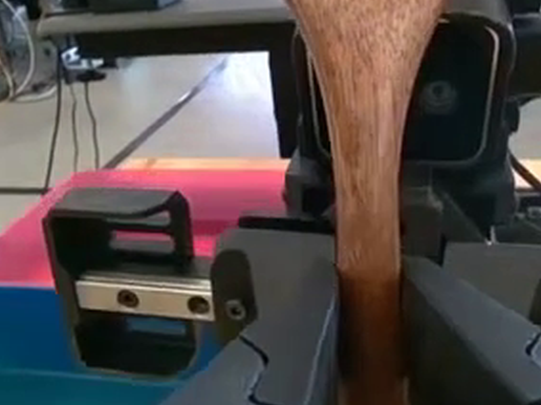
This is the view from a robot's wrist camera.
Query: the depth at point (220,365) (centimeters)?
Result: About 6.9 centimeters.
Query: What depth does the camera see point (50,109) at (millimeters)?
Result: It's 3902 millimeters away.
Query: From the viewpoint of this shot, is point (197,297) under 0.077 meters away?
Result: nope
